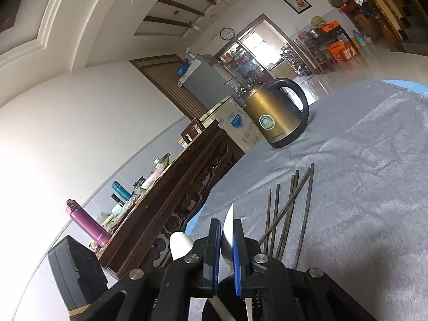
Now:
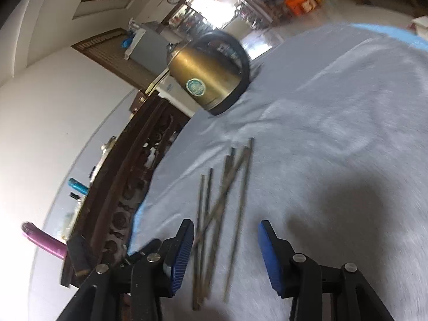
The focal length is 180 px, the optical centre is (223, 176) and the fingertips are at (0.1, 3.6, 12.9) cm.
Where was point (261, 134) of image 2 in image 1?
[321, 161]
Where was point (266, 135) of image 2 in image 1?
[324, 161]
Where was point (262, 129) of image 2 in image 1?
[321, 158]
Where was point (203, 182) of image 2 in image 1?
[271, 194]
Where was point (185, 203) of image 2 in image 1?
[253, 209]
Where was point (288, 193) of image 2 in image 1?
[342, 194]
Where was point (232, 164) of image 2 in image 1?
[298, 181]
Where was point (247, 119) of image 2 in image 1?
[308, 151]
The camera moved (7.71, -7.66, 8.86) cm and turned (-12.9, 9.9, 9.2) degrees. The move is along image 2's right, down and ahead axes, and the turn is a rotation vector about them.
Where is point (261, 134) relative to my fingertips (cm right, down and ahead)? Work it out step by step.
Same point in image 1: (321, 161)
Lens distortion: too large to triangulate
Depth ≈ 27.4 cm
Right of the camera ≈ 6.1 cm
Down from the camera ≈ -6.7 cm
Offset = (right, down, depth) − fingertips = (6.1, -6.7, 27.4) − (0.1, 3.6, 12.9) = (6.0, -10.3, 14.5) cm
Would closing now pinch that exact spot? no
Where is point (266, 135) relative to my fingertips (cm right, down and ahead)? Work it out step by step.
Same point in image 1: (324, 161)
Lens distortion: too large to triangulate
Depth ≈ 26.5 cm
Right of the camera ≈ 6.6 cm
Down from the camera ≈ -6.4 cm
Offset = (right, down, depth) − fingertips = (6.6, -6.4, 26.5) − (0.1, 3.6, 12.9) = (6.5, -10.0, 13.6) cm
Would closing now pinch that exact spot? no
